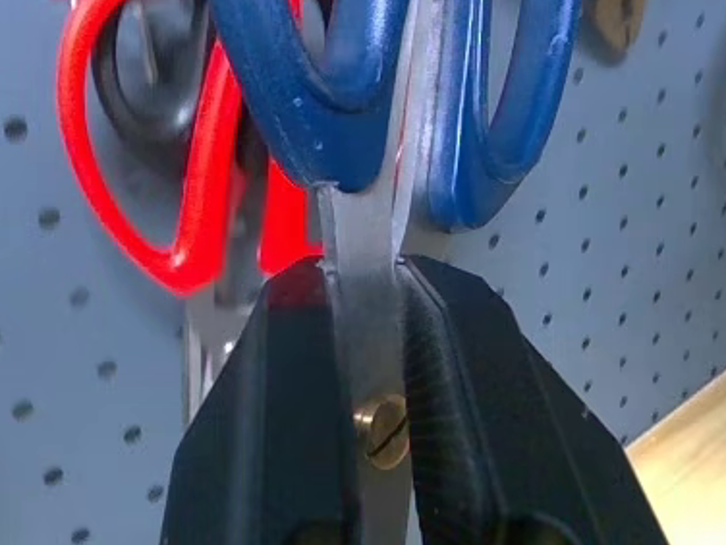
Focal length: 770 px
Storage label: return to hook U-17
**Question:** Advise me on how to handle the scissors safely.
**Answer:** Keep the blades closed and keep fingers away from the cutting edges.

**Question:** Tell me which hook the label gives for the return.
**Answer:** The label gives hook U-17.

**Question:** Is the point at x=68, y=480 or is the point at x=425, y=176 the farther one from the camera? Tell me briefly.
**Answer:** The more distant is the point at x=68, y=480.

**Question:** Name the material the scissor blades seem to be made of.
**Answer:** Shiny metal, likely steel.

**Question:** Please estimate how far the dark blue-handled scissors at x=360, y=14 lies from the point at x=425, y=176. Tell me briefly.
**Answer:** Somewhere around 28 millimeters.

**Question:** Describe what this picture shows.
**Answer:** A gripper's black fingers are closed around a pair of blue-handled scissors, with red-handled scissors and a perforated pegboard behind them.

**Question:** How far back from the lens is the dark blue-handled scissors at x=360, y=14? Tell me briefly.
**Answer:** Roughly 87 millimeters.

